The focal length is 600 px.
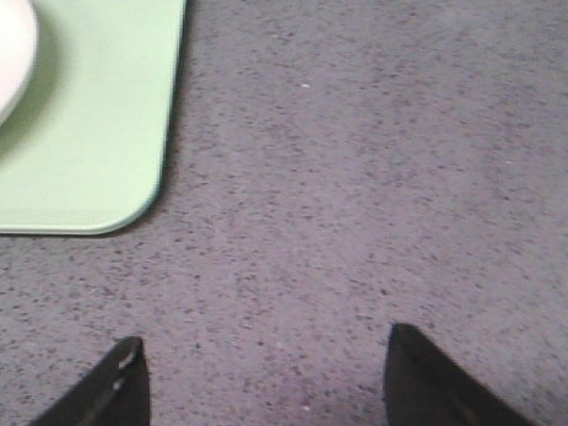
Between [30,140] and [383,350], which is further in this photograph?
[30,140]

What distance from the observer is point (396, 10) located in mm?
414

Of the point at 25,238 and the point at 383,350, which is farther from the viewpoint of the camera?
the point at 25,238

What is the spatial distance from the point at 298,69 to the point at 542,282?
7.52 inches

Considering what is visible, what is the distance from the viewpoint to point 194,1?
423 millimetres

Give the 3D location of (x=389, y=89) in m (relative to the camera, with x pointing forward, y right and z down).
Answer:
(0.377, 0.065, -0.077)

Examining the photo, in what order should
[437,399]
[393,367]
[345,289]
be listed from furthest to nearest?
[345,289] > [393,367] > [437,399]

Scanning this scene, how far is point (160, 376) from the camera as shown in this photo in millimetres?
285

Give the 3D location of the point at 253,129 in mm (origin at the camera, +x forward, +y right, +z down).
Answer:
(361, -18, -50)

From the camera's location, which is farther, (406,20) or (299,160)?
(406,20)

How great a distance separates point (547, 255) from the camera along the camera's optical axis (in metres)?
0.316

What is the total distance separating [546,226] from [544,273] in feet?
0.092

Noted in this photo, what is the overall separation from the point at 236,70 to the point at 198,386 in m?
0.202

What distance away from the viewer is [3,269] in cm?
31.5

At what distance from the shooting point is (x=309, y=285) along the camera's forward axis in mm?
308

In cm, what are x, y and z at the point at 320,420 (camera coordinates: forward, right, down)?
(27.4, 1.6, 9.3)

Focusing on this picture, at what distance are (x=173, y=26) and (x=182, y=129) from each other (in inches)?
3.43

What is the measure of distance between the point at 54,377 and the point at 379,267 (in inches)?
6.62

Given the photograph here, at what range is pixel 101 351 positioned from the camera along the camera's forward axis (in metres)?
0.291

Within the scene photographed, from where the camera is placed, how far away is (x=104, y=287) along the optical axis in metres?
0.308

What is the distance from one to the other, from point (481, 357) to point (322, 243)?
9.4 centimetres

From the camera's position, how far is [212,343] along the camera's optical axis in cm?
29.3

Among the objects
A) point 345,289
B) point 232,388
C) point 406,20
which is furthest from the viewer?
point 406,20
